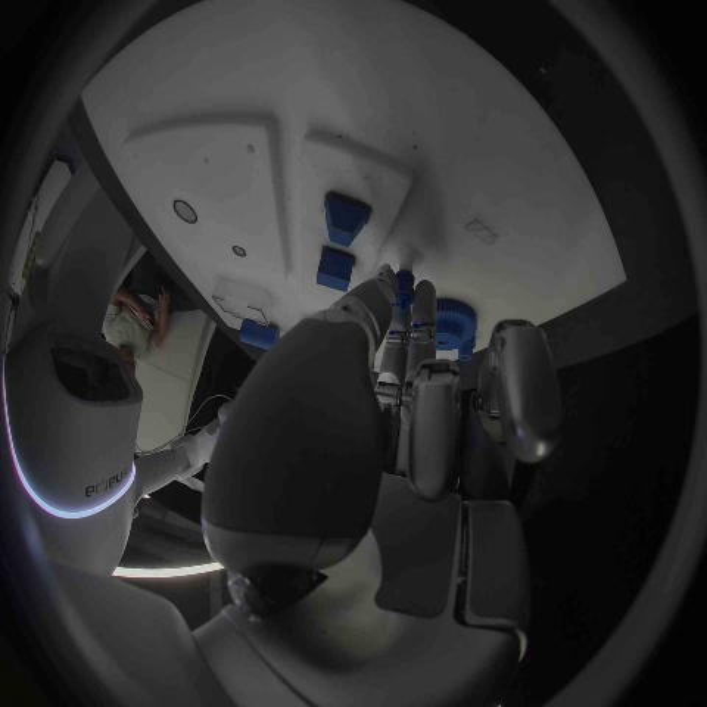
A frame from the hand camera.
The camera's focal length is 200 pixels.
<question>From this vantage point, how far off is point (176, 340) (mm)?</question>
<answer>That's 1437 millimeters.</answer>
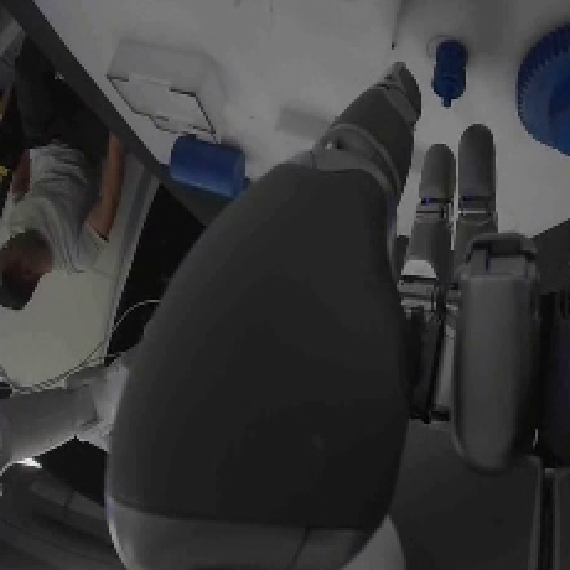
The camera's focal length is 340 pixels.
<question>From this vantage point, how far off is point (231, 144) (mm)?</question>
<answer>That's 277 millimeters.</answer>
